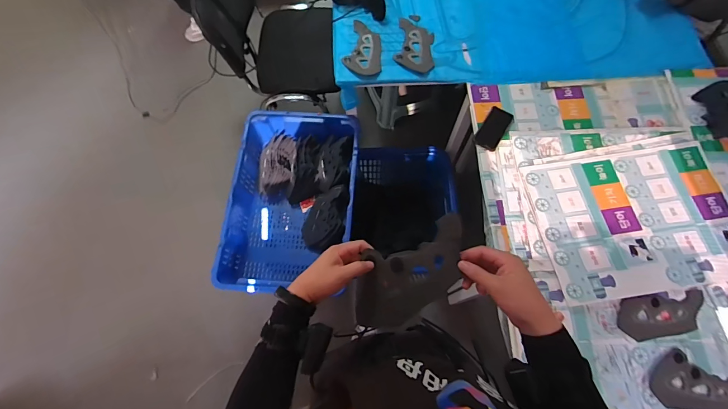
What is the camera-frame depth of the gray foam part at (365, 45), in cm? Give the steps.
Opposite edges: (360, 21), (360, 76)
True size across the line of sight ≈ 17.8 cm
Size in pixels = 76 - 21 = 55 px
Focal length ≈ 350 px
Depth = focal length * true size / size in pixels = 350 * 17.8 / 55 = 113.3 cm
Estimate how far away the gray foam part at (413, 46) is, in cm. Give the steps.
Opposite edges: (409, 19), (409, 71)
True size across the line of sight ≈ 17.0 cm
Size in pixels = 71 - 19 = 52 px
Depth = focal length * true size / size in pixels = 350 * 17.0 / 52 = 114.4 cm
